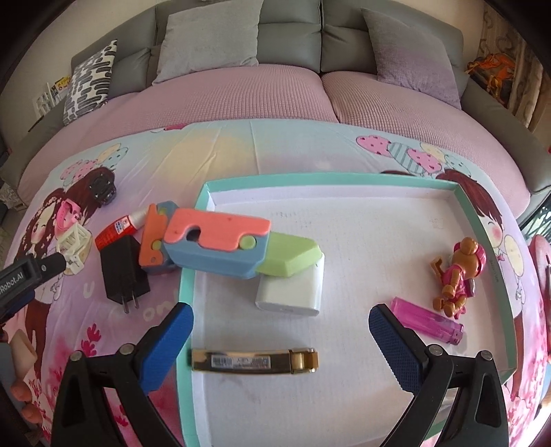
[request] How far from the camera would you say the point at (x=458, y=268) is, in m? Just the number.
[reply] 0.131
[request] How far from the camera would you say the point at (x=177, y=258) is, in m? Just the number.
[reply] 0.123
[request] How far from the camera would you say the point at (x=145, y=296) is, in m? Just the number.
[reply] 0.155
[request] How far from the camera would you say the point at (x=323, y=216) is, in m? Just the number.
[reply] 0.188
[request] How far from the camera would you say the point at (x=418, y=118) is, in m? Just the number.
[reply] 0.340
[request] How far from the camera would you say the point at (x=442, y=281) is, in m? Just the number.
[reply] 0.142
